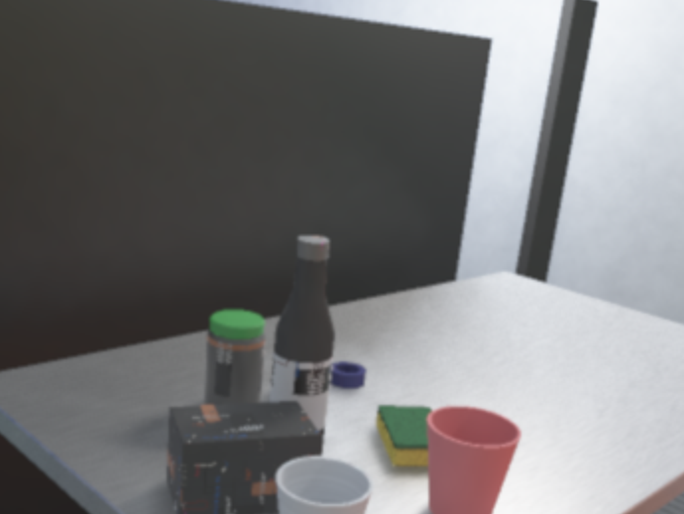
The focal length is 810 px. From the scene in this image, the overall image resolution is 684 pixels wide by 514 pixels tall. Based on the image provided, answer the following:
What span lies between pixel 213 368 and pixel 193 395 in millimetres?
79

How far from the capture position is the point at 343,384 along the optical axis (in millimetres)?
1020

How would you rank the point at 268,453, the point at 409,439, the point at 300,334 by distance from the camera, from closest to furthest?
1. the point at 268,453
2. the point at 300,334
3. the point at 409,439

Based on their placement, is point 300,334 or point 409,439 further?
point 409,439

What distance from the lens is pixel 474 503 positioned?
72.6 cm

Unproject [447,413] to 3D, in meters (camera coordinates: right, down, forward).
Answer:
(0.101, 0.152, 0.778)

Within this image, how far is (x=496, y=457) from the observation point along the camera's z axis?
710mm

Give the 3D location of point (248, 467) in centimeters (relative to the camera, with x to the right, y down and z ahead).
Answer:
(-8.2, 18.5, 70.2)

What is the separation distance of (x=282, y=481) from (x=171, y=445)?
0.14 metres

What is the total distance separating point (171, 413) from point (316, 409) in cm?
14.7

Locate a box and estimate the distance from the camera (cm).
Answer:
(234, 457), 69.5 cm

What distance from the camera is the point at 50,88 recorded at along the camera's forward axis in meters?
1.06

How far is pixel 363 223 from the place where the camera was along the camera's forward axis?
1.56m

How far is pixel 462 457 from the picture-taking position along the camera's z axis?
0.71 metres

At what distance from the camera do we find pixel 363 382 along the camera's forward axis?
40.68 inches

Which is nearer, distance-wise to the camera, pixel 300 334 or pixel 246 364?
pixel 300 334

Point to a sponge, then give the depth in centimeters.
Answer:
(405,433), 85.5 centimeters

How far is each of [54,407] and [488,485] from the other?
48.1 cm

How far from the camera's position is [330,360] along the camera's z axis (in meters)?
0.80
